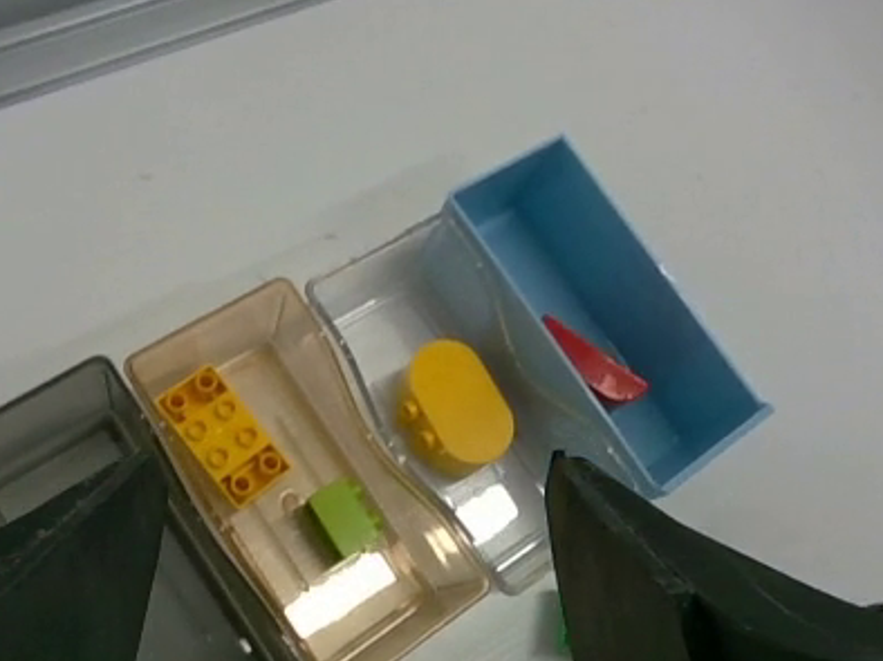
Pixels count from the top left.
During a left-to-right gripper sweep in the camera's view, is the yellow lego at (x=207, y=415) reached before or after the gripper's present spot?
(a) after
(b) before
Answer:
b
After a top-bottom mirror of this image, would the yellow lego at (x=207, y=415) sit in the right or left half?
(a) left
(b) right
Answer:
a
